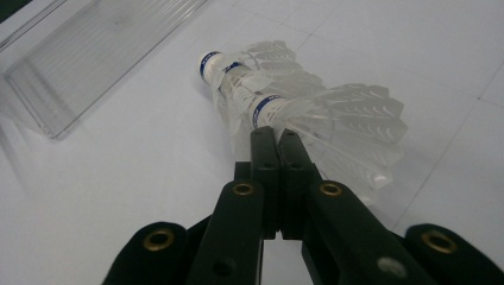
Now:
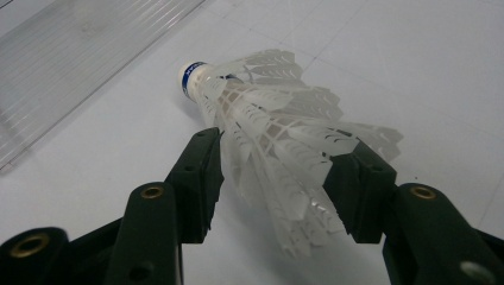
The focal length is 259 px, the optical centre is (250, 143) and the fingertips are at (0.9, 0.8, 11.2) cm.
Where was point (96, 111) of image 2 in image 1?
[129, 87]
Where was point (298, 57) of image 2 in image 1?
[297, 36]
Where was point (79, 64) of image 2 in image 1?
[113, 51]
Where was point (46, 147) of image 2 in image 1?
[92, 117]
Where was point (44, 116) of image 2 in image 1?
[88, 94]
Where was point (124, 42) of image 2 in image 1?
[149, 31]
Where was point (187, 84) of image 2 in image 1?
[203, 72]
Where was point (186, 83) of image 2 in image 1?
[202, 71]
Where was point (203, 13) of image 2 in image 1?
[216, 3]
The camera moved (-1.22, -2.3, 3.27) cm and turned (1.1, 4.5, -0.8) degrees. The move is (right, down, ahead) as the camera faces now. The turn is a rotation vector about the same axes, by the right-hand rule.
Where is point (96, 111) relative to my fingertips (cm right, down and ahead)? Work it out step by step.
Match in image 1: (129, 87)
Lens distortion: small
With the camera's turn undone = (129, 87) rotated by (-1.1, -4.5, 0.8) degrees = (105, 88)
Parallax in y = 88 − 111 = -23 px
Pixels from centre = 88 − 143 = -55 px
Depth = (focal length × move down − pixels from centre × move ahead) ÷ parallax = (259 × (-2.3) − (-55) × 3.27) ÷ (-23) = (-595.7 − (-179.85)) ÷ (-23) = -415.85 ÷ (-23) = 18.1 cm
Right of the camera ≈ -10.9 cm
Down from the camera ≈ -2.3 cm
Offset = (right, down, depth) − fingertips = (-10.9, -2.3, 18.1) − (0.9, 0.8, 11.2) = (-11.8, -3.1, 6.9) cm
Would closing now pinch that exact spot? no
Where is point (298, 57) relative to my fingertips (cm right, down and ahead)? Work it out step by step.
Match in image 1: (297, 36)
Lens distortion: small
With the camera's turn undone = (297, 36) rotated by (-1.1, -4.5, 0.8) degrees = (277, 43)
Parallax in x = 277 − 298 = -21 px
Pixels from centre = 277 − 250 = 27 px
Depth = (focal length × move right − pixels from centre × move ahead) ÷ parallax = (259 × (-1.22) − 27 × 3.27) ÷ (-21) = (-315.98 − 88.29) ÷ (-21) = -404.27 ÷ (-21) = 19.3 cm
Right of the camera = (x − centre x) × depth ÷ focal length = (298 − 250) × 19.3 ÷ 259 = 3.6 cm
Down from the camera = (y − centre y) × depth ÷ focal length = (57 − 143) × 19.3 ÷ 259 = -6.4 cm
Offset = (right, down, depth) − fingertips = (3.6, -6.4, 19.3) − (0.9, 0.8, 11.2) = (2.7, -7.2, 8.1) cm
Would closing now pinch that exact spot? no
